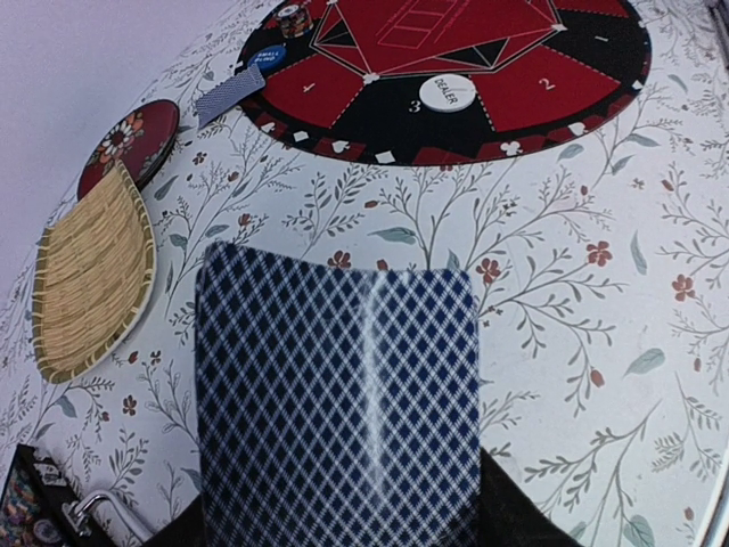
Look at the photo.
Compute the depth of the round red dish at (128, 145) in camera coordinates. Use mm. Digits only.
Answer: 393
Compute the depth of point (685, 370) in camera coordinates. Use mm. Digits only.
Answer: 166
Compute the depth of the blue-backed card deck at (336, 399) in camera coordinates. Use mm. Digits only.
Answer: 70
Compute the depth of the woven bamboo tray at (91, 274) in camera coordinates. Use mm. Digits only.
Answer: 309
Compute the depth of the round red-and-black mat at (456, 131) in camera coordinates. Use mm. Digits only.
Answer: 277
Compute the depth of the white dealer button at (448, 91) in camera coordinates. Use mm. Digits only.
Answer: 294
